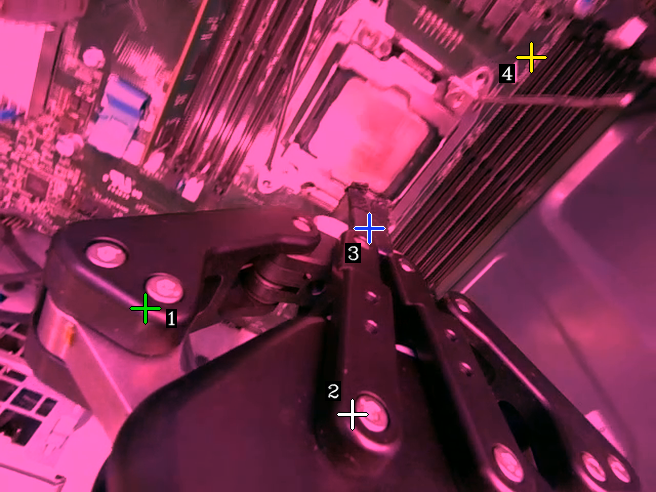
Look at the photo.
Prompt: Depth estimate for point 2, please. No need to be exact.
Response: 6 cm.

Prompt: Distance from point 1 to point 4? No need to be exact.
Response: 18 cm.

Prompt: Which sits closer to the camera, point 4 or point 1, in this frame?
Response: Point 1.

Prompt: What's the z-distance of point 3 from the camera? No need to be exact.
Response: 14 cm.

